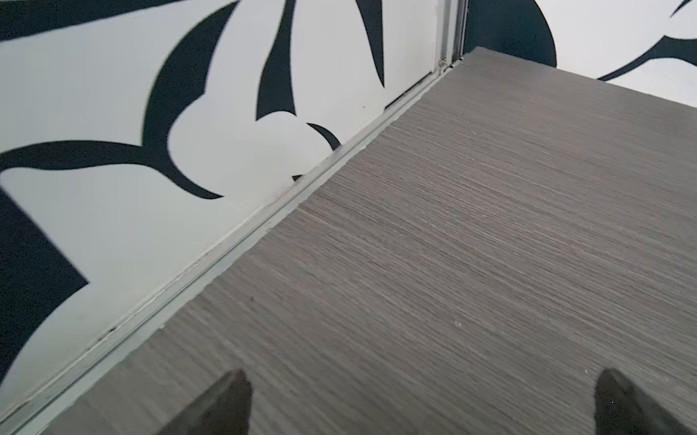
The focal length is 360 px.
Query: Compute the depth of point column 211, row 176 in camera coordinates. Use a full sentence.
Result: Point column 211, row 176 appears at a camera distance of 300 millimeters.
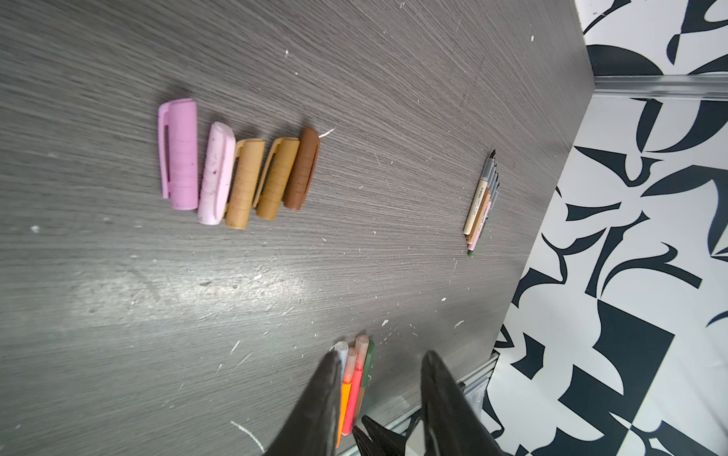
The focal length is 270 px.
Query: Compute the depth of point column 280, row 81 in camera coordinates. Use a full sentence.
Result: Point column 280, row 81 appears at a camera distance of 182 millimeters.
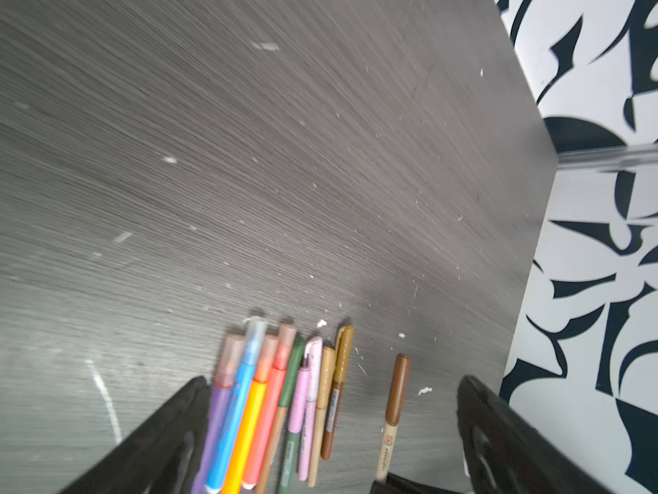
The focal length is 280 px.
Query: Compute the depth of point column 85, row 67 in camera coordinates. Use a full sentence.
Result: Point column 85, row 67 appears at a camera distance of 159 millimeters.
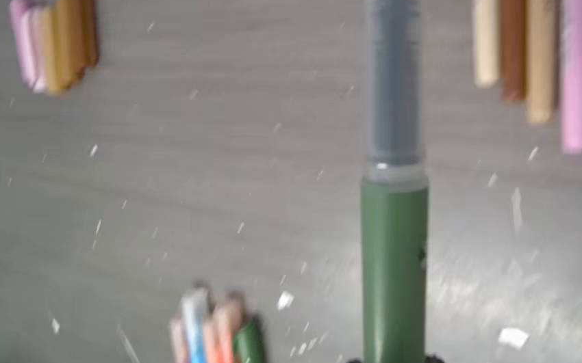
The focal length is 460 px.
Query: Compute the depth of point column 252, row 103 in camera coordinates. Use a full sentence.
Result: Point column 252, row 103 appears at a camera distance of 285 millimeters.
